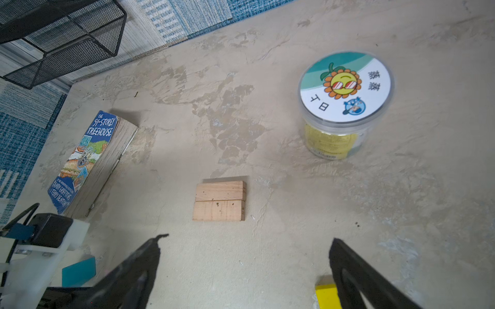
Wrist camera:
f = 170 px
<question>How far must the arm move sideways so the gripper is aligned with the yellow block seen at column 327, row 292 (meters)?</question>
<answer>right 0.083 m</answer>
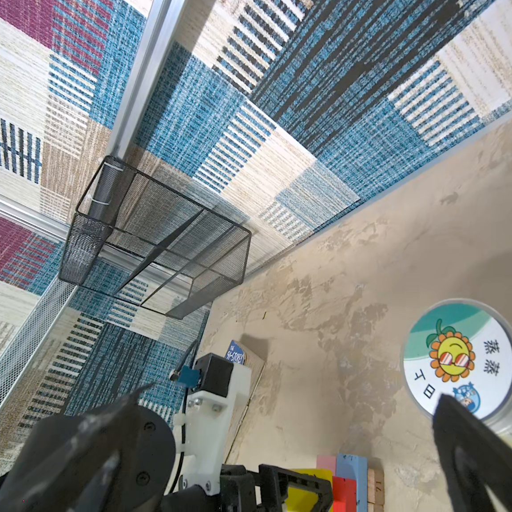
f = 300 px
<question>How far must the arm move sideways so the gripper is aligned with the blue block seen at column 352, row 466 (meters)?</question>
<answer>right 0.066 m</answer>
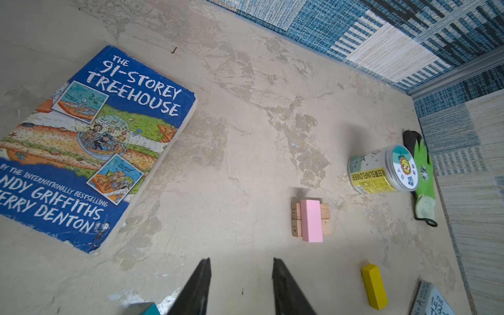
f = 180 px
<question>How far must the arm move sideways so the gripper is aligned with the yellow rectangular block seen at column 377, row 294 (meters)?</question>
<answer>right 0.246 m</answer>
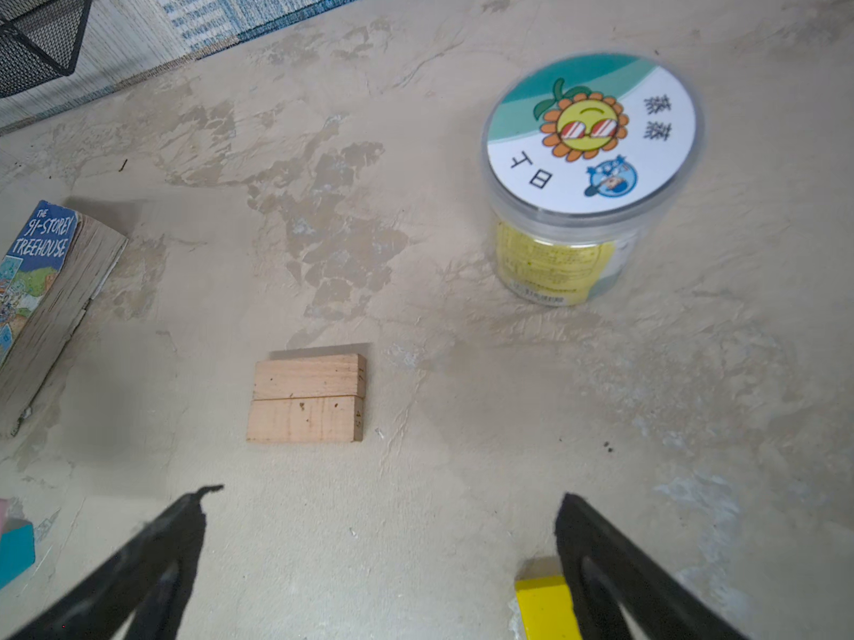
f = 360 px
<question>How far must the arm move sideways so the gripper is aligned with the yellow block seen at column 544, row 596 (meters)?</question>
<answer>right 0.075 m</answer>
